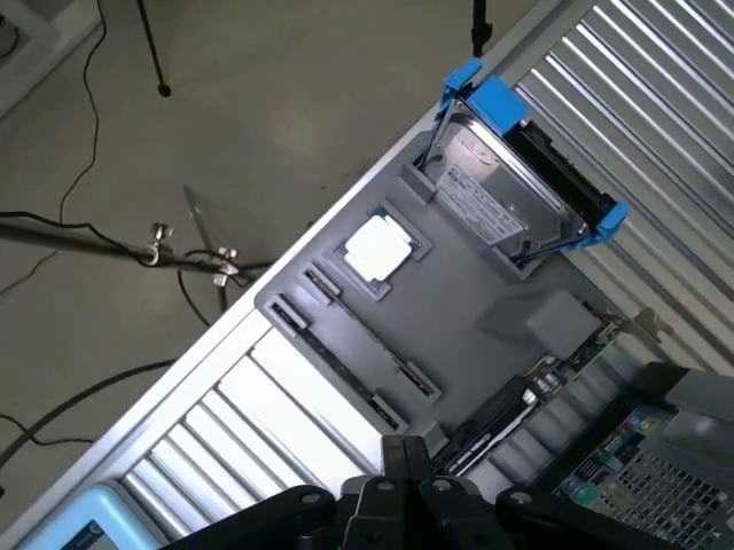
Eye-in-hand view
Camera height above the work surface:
0.379m
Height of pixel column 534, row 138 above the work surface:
0.154m
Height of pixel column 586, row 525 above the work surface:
0.287m
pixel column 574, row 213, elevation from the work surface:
0.156m
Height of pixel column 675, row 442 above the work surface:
0.076m
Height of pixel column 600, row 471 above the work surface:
0.042m
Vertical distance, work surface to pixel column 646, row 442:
0.056m
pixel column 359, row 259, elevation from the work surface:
0.022m
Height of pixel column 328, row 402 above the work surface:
0.000m
